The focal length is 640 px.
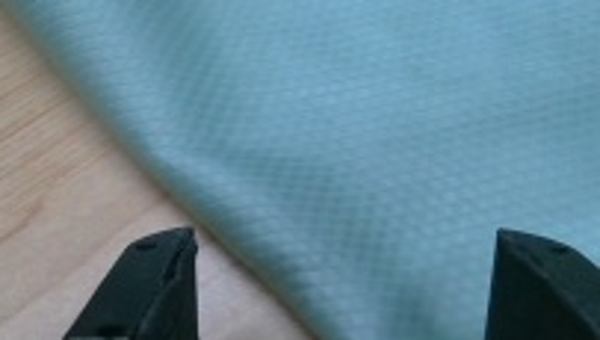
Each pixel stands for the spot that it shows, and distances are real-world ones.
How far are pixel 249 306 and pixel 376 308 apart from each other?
2.9 cm

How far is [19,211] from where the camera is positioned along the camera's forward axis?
0.129 m

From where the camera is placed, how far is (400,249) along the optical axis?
10.5cm

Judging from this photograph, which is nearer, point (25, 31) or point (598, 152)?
point (598, 152)

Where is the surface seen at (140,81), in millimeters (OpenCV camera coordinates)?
(-34, -19, 138)

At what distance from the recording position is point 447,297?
0.325 ft

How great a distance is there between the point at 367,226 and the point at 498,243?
36 millimetres

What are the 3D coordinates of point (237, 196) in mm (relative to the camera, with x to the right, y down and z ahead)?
(-11, 5, 117)

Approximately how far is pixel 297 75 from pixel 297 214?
3.5cm

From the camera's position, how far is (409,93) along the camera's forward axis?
14.1cm

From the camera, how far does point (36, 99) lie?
0.144 metres

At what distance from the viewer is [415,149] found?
0.132 meters

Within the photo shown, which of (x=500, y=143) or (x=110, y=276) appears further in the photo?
(x=500, y=143)

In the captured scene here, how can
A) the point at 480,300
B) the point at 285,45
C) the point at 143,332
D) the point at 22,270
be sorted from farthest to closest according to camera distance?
the point at 285,45 > the point at 22,270 > the point at 480,300 > the point at 143,332

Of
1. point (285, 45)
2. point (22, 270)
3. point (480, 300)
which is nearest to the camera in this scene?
point (480, 300)

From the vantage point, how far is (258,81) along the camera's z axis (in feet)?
0.459

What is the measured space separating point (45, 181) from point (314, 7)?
0.237 feet

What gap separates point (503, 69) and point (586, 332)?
0.288 ft

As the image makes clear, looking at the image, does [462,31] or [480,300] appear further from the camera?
[462,31]

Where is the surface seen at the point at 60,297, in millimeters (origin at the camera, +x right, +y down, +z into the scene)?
(-46, 24, 120)

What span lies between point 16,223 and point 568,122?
4.55 inches

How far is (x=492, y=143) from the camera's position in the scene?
0.440 ft

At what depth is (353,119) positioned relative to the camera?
0.136 m
